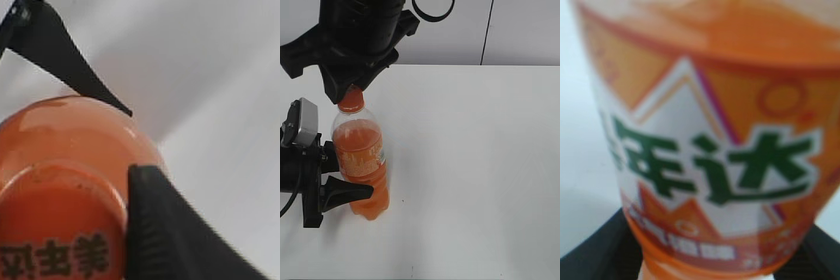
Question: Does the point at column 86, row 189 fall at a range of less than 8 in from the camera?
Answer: Yes.

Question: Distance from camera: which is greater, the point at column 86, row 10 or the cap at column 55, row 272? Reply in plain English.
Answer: The farther one is the point at column 86, row 10.

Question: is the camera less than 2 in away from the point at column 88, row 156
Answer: No.

